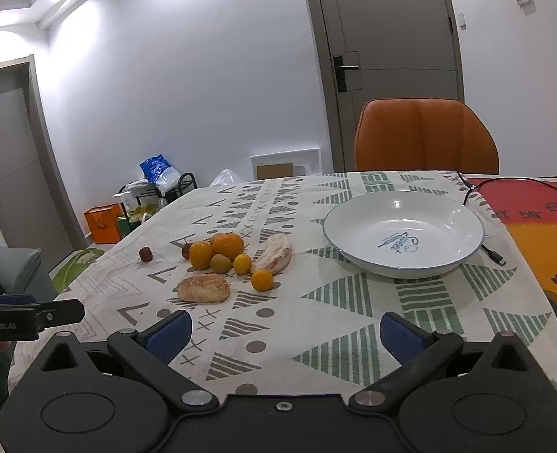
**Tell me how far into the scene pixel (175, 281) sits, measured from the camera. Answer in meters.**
Roughly 0.383m

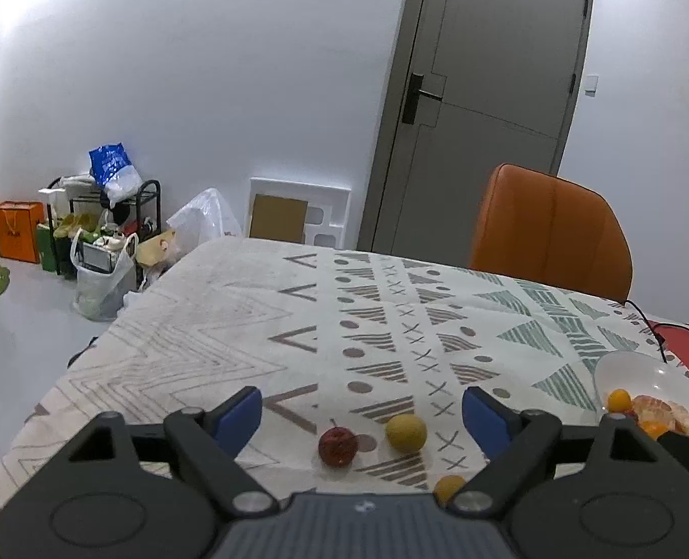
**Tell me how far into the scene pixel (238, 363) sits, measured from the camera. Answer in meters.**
Roughly 0.283m

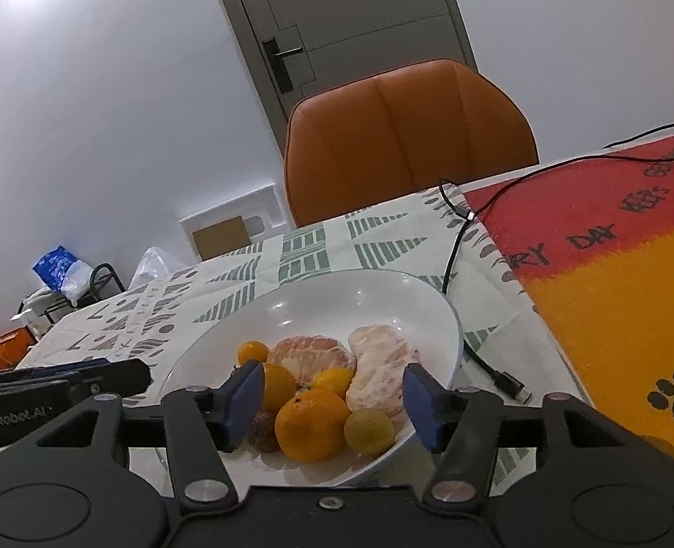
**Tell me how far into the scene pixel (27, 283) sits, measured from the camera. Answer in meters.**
Roughly 1.909m

